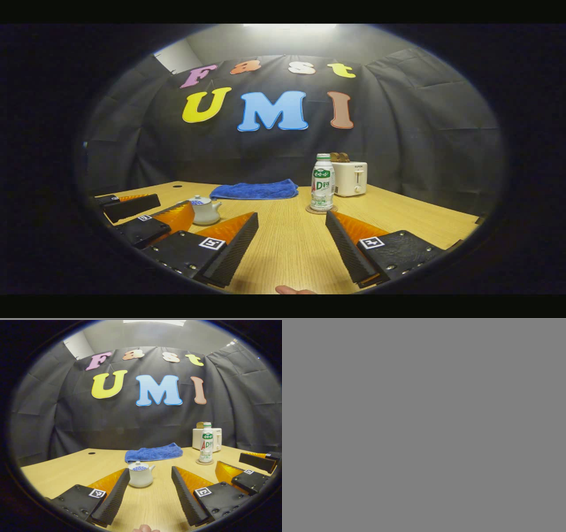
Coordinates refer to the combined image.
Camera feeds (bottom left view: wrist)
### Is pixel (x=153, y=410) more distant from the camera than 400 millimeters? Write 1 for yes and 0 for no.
1

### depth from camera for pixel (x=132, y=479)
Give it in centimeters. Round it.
24 centimeters

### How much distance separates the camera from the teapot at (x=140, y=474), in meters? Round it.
0.24 meters

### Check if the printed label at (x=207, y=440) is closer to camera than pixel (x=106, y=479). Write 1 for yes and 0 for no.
0

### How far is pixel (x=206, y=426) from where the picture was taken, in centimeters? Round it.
35 centimeters

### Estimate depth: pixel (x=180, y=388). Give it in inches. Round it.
28 inches

